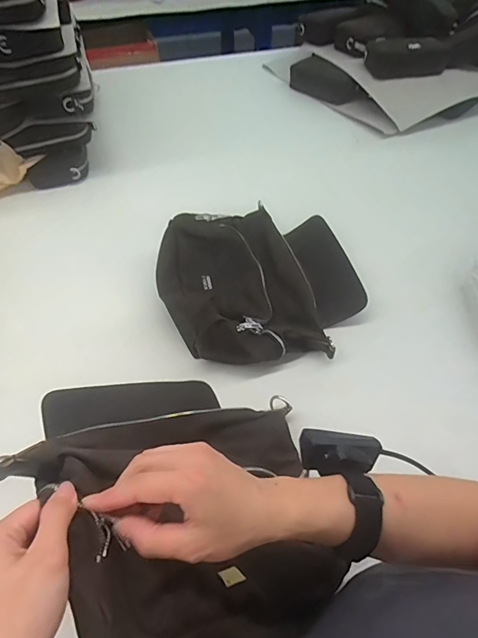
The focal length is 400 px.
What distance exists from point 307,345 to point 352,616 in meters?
0.351

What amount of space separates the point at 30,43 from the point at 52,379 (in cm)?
59.9

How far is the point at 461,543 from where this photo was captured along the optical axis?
0.303 m

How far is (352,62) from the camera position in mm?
1067

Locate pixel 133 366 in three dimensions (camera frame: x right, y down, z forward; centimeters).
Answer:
(-14.9, 6.6, 56.2)

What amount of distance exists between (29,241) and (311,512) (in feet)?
2.632

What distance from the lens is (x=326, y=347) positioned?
601 mm

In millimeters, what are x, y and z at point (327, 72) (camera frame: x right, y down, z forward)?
(249, -696, 1127)

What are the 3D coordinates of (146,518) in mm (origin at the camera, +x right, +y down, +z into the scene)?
(-67, 143, 286)

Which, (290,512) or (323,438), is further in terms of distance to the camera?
(323,438)

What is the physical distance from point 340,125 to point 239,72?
466 mm

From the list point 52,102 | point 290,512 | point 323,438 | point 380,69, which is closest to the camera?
point 290,512

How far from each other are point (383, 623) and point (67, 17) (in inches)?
50.96

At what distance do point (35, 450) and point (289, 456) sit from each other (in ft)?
0.919

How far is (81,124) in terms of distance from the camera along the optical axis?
2.772 feet

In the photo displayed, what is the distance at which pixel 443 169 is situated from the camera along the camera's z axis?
3.322 ft

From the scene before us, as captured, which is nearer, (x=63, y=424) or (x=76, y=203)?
(x=63, y=424)

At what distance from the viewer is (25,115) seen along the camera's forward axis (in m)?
0.806

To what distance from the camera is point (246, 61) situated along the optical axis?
1314mm

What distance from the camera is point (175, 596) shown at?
0.279 metres

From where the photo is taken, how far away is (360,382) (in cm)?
63.8

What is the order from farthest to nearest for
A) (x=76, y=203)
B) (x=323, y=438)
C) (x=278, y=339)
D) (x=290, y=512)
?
(x=76, y=203)
(x=278, y=339)
(x=323, y=438)
(x=290, y=512)

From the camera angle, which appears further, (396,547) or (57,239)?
(57,239)
